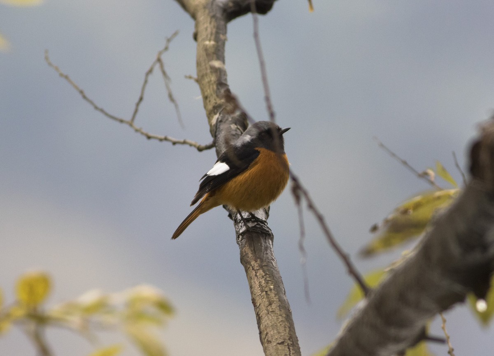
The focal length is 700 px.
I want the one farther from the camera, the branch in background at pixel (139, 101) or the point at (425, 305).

The branch in background at pixel (139, 101).

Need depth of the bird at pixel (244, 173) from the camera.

56.9 cm.

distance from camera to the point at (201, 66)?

61.5 cm.

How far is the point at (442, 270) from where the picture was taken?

30.0 cm.

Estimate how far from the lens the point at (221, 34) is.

63.8 cm.

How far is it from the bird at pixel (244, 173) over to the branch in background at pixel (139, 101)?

10.2 cm.

